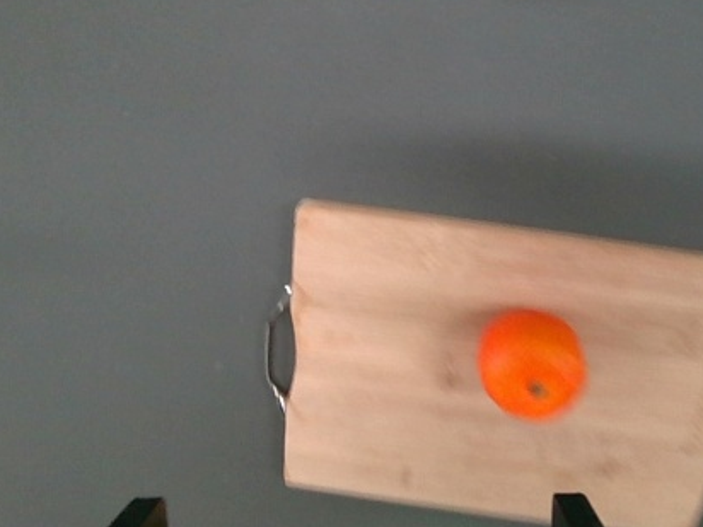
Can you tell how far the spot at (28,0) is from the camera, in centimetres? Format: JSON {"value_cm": 42.6}
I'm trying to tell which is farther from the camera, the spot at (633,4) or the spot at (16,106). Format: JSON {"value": "spot at (16,106)"}
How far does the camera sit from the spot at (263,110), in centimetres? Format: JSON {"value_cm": 43.0}
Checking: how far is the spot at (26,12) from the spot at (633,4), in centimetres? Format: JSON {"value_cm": 36.7}
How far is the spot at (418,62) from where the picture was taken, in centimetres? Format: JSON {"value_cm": 40.5}
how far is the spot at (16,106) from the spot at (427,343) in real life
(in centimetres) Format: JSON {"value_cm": 31.6}
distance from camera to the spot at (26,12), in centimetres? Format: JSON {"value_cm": 42.9}
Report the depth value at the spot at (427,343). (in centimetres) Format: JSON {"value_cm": 46.5}
